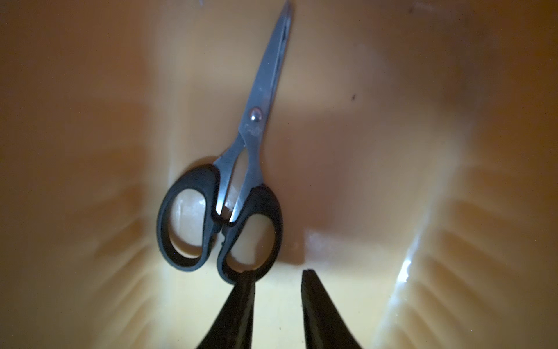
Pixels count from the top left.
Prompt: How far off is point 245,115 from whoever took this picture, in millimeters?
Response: Approximately 85 mm.

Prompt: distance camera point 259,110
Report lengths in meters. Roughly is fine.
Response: 0.08 m, roughly.

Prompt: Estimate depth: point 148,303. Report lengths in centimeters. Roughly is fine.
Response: Maybe 10 cm.

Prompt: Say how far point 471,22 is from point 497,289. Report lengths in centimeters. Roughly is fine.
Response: The distance is about 10 cm.

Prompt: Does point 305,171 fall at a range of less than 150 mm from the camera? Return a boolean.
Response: True

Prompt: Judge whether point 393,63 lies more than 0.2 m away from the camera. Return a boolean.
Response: False

